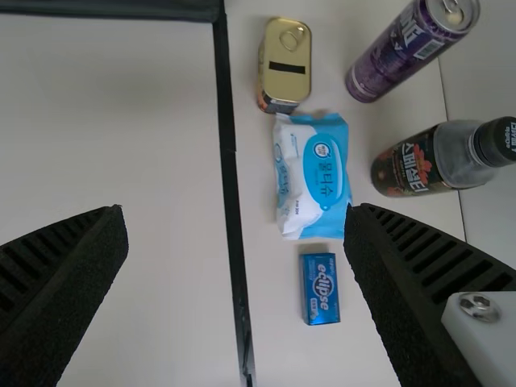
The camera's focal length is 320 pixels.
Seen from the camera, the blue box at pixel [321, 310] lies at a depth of 35.3 centimetres.
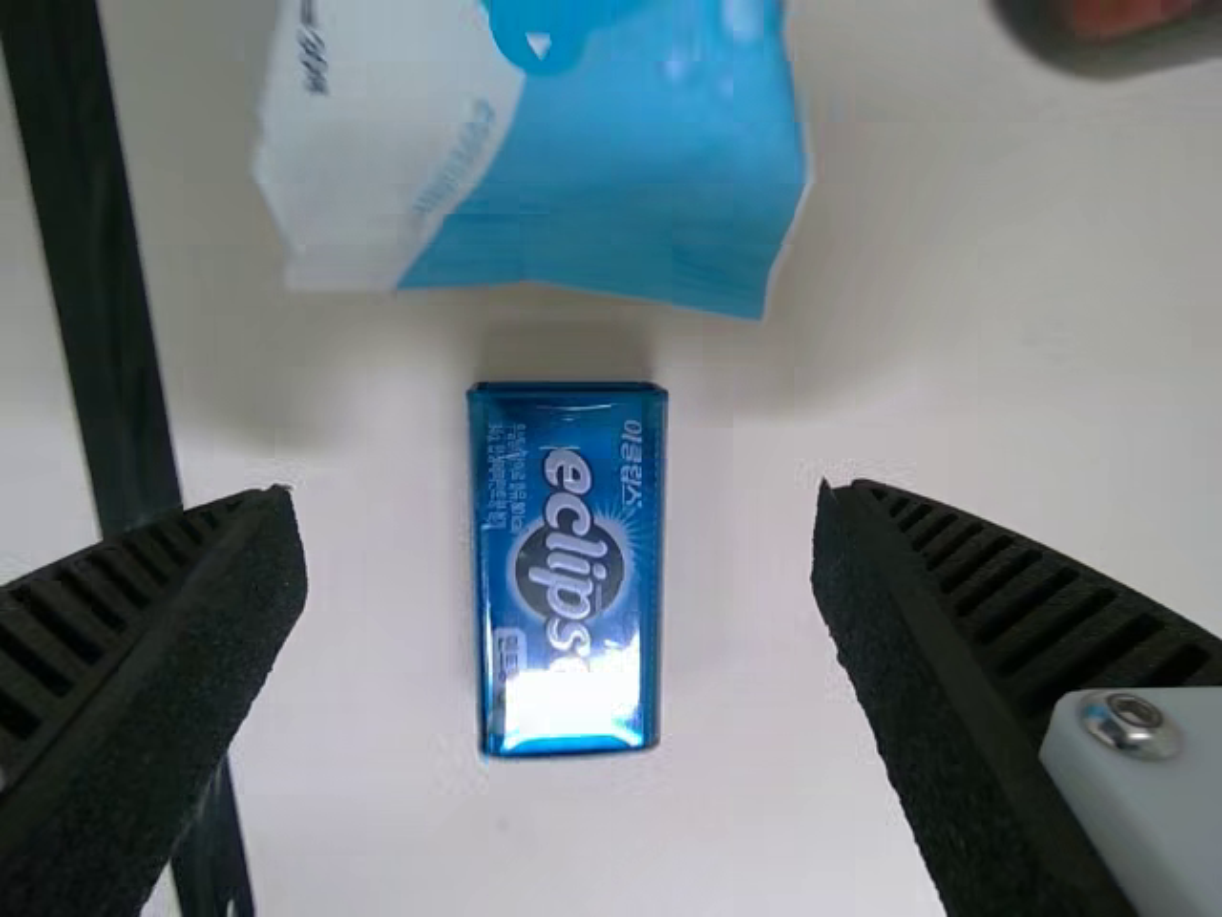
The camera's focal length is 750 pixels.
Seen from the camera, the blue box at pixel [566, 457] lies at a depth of 14.7 centimetres.
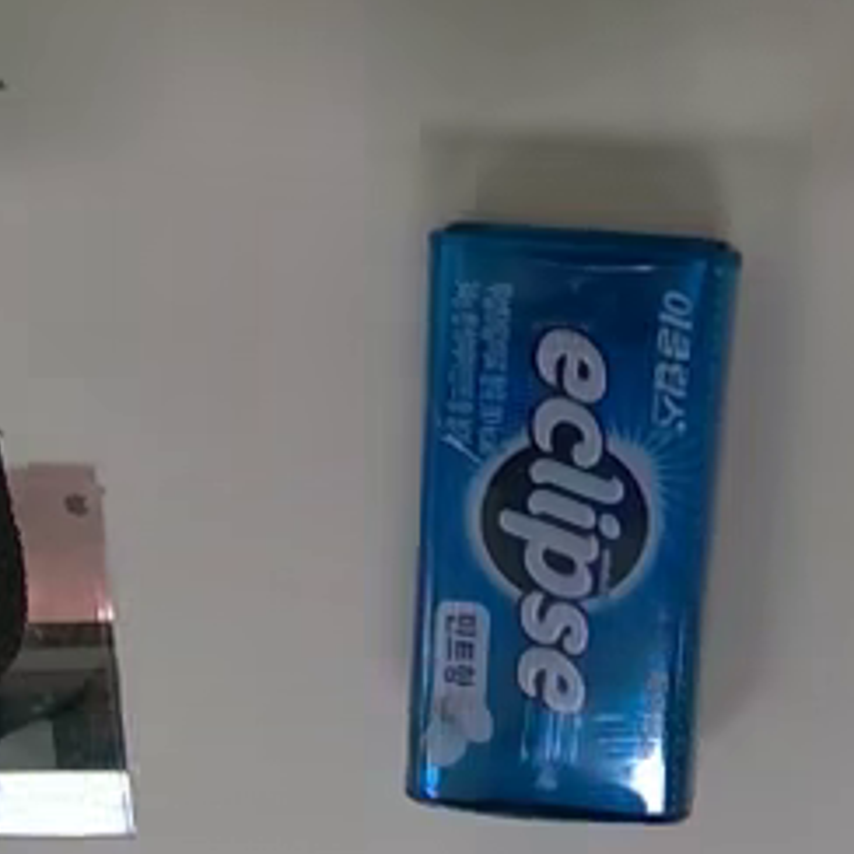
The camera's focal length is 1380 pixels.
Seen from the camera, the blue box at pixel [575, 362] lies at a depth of 17.6 centimetres.
